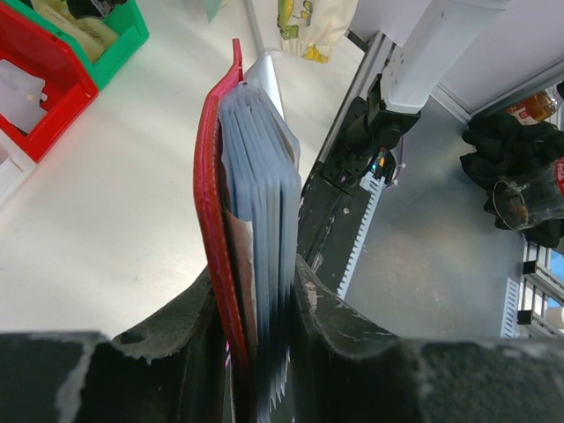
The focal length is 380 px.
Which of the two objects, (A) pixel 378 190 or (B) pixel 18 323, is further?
(A) pixel 378 190

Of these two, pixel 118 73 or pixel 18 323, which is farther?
pixel 118 73

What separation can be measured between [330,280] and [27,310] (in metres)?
0.388

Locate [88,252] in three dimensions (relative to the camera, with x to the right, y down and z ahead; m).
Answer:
(-0.224, 0.047, 0.429)

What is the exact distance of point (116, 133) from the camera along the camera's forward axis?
0.484 metres

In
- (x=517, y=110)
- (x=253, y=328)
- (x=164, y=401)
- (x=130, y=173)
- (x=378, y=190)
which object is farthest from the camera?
(x=517, y=110)

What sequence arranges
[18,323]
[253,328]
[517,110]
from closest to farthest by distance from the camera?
[253,328], [18,323], [517,110]

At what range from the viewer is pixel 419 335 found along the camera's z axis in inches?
24.62

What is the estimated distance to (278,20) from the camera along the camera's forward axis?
0.650 metres

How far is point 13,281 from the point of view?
1.268 feet

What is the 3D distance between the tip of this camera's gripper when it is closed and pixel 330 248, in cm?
44.9

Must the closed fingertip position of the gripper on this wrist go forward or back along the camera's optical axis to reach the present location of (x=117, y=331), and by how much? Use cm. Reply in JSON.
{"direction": "forward", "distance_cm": 27.1}

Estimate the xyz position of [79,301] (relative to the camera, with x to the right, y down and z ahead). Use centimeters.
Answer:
(-22.5, 10.0, 41.0)

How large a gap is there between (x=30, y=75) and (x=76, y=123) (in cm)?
7.4

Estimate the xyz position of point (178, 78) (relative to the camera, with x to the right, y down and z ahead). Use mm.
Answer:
(-152, -195, 551)

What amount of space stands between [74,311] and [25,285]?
0.057m

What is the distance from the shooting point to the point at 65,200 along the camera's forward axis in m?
0.433

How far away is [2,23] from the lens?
0.402 meters

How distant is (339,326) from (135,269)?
1.368ft

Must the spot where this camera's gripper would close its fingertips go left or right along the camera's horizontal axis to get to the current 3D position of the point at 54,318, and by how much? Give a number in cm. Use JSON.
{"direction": "left", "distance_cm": 23.5}

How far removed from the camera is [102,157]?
46.7cm

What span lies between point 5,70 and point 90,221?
0.205m

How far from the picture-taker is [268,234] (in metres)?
0.084

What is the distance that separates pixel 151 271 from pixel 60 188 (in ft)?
0.475

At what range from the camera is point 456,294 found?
0.692 metres

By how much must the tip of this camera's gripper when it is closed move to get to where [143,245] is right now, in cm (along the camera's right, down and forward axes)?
(-16.2, 2.3, 31.1)

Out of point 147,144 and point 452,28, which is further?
point 147,144
